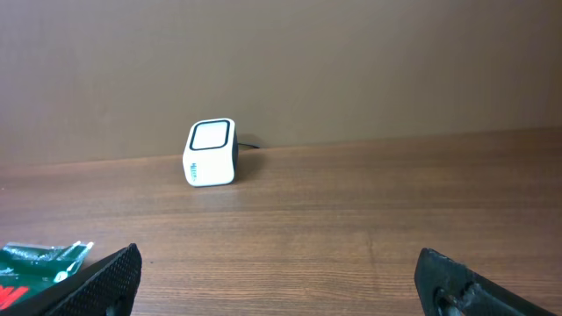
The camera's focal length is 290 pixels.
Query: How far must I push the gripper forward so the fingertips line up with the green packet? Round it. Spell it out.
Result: seven inches
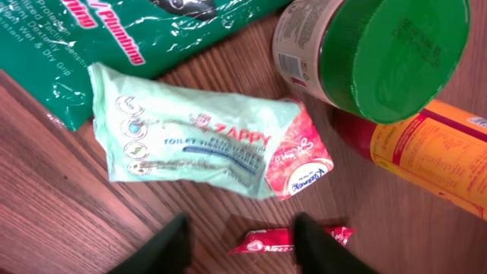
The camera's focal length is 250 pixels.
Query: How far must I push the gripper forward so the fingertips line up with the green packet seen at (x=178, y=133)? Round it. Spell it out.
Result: two inches
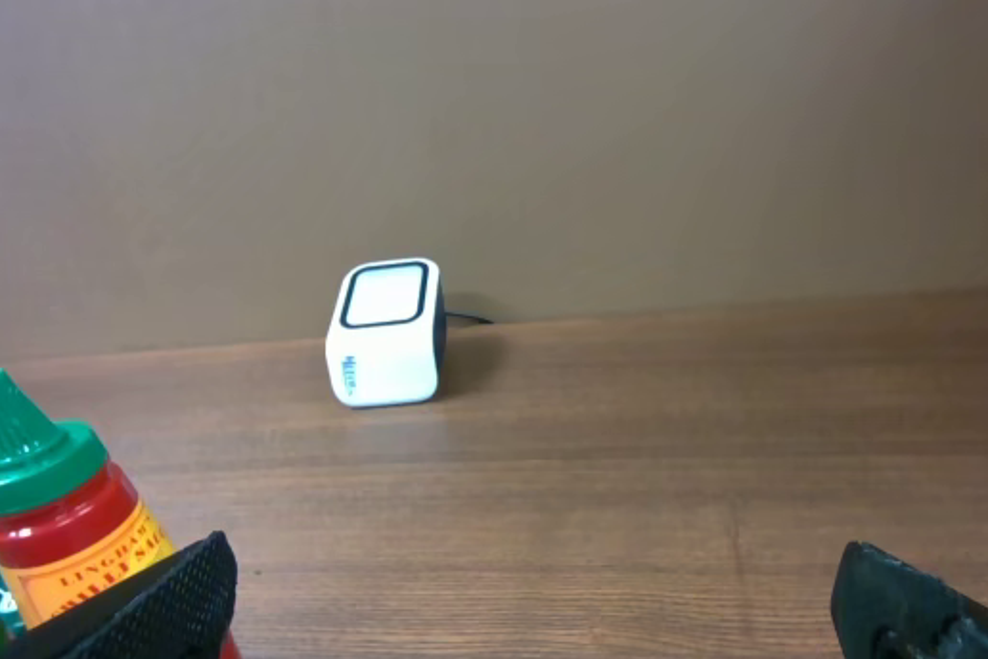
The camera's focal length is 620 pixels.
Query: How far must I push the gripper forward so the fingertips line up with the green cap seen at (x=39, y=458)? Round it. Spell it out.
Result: four inches
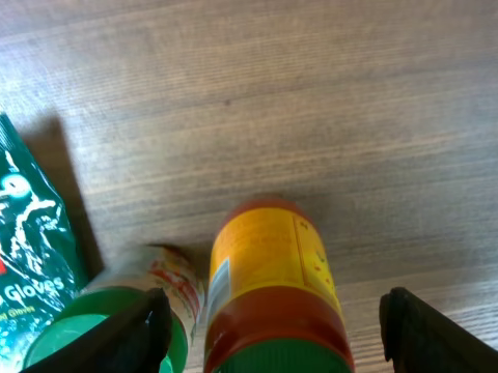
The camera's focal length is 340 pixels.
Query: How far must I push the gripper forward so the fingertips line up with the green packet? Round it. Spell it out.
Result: three inches
